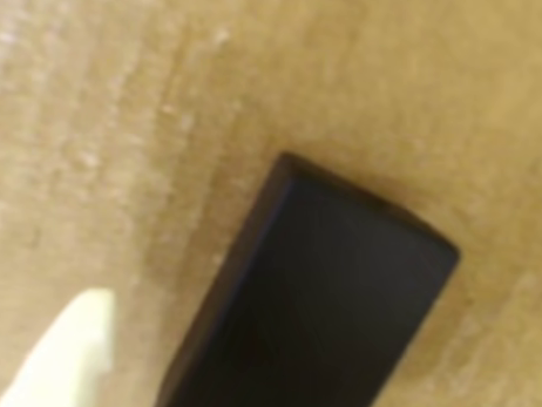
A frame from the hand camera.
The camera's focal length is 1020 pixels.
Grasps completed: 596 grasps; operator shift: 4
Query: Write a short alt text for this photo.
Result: A blurry close-up of a black rectangular block on a brown surface, with a pale fingertip shape at the lower left.
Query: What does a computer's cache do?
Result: It keeps recently or often used data close at hand so it can be fetched faster.
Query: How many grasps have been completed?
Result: 596 grasps have been completed.
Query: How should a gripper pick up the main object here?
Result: Line the fingers up with its two long parallel sides and close them evenly so it doesn't twist.
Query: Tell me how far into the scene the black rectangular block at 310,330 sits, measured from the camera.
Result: 11.6 centimeters.
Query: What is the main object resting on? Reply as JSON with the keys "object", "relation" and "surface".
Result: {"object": "black block", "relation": "on", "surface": "brown cardboard-like surface"}
